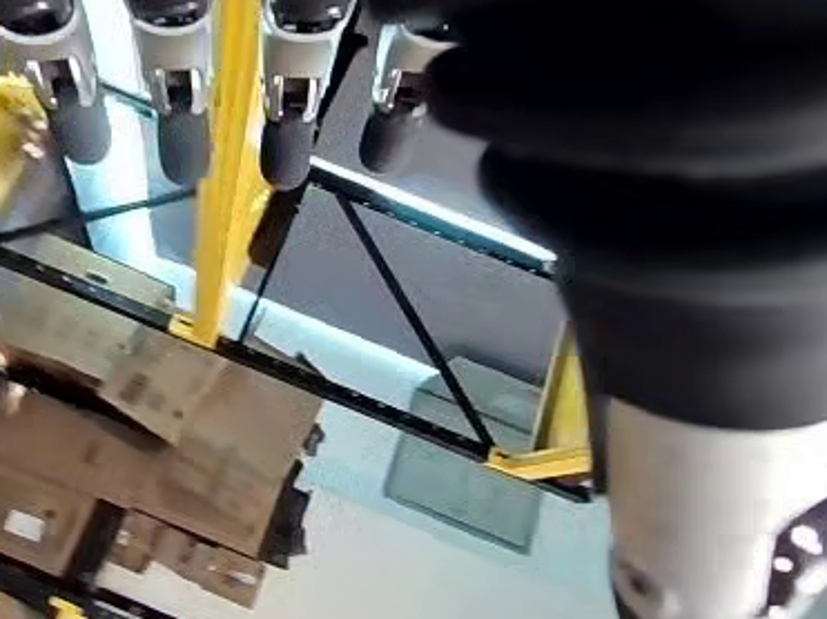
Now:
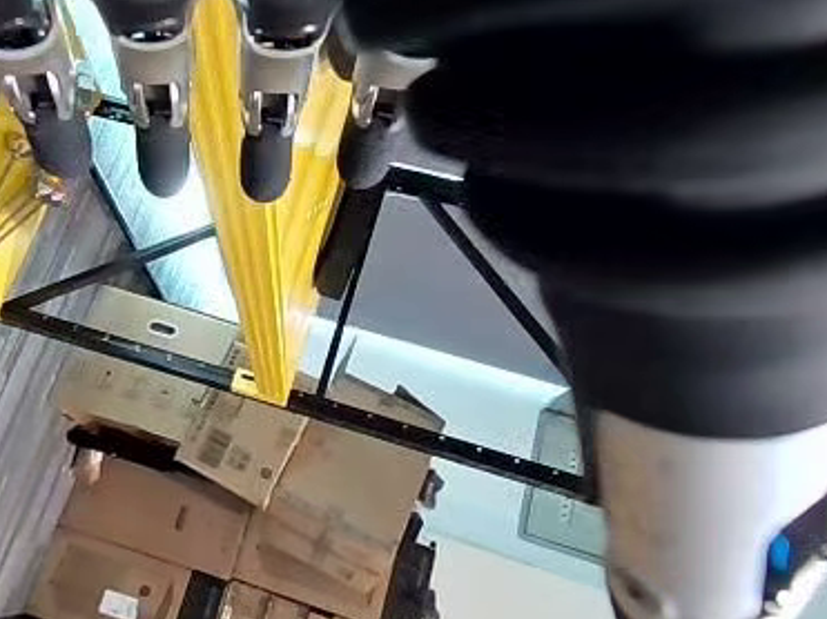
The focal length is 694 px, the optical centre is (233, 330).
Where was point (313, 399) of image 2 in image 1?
[235, 346]
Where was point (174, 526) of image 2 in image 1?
[84, 459]
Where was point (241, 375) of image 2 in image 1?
[178, 319]
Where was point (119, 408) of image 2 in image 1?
[49, 345]
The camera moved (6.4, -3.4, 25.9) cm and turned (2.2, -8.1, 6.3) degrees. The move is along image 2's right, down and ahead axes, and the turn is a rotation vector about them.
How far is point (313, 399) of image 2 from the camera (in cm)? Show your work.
In image 1: (235, 346)
Lens distortion: small
With the camera's turn undone = (235, 346) rotated by (-2.2, 8.1, -6.3) degrees = (337, 367)
Disparity in y = 367 - 399 = -32 px
Pixels from centre = 367 - 330 = 37 px
Depth = (focal length * move down - pixels from centre * move ahead) / disparity = (694 * (-3.4) - 37 * 25.9) / (-32) = (-2359.6 - 958.3) / (-32) = -3317.9 / (-32) = 103.7 cm
